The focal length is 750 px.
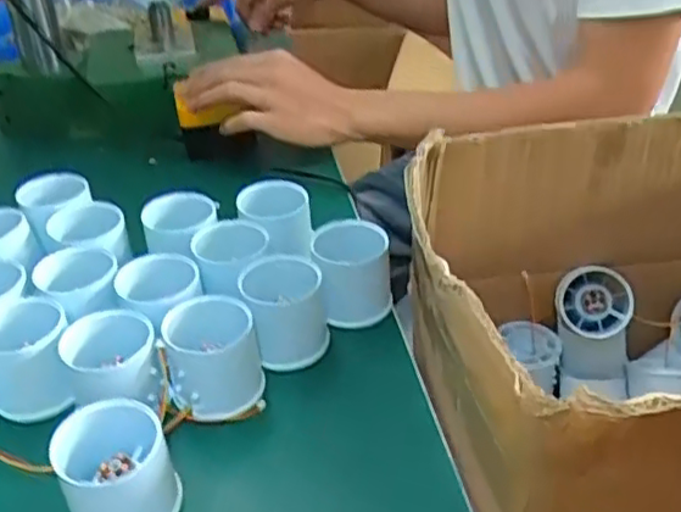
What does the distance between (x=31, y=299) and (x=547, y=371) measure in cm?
38.1

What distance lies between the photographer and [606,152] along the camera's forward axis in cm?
50.6

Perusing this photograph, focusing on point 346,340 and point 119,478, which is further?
point 346,340

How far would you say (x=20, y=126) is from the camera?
0.777 metres

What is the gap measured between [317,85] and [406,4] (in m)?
0.359

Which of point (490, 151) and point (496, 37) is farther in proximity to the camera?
point (496, 37)

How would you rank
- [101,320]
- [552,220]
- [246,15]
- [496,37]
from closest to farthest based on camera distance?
[101,320], [552,220], [496,37], [246,15]

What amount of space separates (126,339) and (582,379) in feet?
1.167

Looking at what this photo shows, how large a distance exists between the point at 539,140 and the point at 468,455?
22.7 centimetres

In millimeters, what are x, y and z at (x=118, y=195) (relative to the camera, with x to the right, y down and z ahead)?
(-223, -61, 752)

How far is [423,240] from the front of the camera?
1.337 ft

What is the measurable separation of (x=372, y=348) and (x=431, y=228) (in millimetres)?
128

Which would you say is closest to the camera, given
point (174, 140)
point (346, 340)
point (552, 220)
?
point (346, 340)

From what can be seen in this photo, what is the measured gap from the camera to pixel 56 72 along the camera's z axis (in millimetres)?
753

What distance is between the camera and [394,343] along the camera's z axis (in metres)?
0.480

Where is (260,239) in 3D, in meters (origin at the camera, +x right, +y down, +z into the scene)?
(-0.054, -0.011, 0.505)

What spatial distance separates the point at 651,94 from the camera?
0.741 meters

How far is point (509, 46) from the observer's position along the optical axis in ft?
2.547

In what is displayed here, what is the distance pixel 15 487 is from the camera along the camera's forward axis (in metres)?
0.427

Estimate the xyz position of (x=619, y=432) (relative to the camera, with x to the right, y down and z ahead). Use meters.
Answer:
(0.111, 0.070, 0.296)

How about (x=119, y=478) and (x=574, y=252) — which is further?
(x=574, y=252)

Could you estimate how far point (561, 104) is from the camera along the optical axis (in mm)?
712

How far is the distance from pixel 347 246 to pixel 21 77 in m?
0.475
